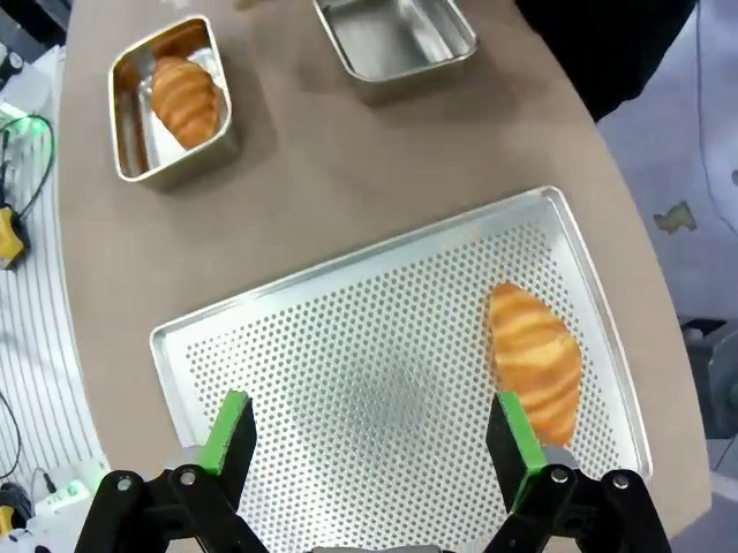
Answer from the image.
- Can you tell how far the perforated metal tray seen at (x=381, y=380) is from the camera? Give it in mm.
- 349 mm.
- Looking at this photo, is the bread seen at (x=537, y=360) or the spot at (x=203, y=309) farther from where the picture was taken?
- The spot at (x=203, y=309).
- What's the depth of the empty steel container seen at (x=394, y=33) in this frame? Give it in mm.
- 401 mm.
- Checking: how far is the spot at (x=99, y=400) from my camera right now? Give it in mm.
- 360 mm.
